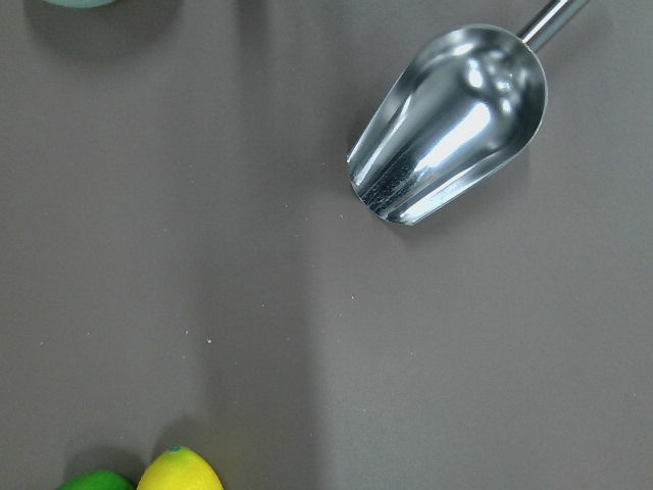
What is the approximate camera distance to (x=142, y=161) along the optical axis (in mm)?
375

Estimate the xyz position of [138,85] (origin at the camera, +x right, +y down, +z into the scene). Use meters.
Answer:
(-0.151, -0.126, 0.376)

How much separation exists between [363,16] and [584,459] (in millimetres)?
370

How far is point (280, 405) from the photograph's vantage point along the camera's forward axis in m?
0.37

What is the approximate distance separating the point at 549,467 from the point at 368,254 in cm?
20.6

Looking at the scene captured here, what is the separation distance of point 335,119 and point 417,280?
0.451 feet

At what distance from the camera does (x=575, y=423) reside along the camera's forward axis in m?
0.35

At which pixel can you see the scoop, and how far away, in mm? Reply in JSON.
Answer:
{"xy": [449, 123], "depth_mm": 330}

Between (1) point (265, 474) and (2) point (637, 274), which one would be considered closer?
(2) point (637, 274)

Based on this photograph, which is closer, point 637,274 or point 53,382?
point 637,274

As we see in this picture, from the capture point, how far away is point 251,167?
0.37 m

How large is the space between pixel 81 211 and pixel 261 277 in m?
0.16

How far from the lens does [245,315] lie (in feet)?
1.21

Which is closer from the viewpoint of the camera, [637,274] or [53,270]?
[637,274]

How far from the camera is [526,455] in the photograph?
34.9 cm

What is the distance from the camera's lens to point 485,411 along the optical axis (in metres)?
0.35

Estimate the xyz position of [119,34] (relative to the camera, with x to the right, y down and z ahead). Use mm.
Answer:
(-167, -168, 377)

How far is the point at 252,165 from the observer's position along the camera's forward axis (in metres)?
0.37
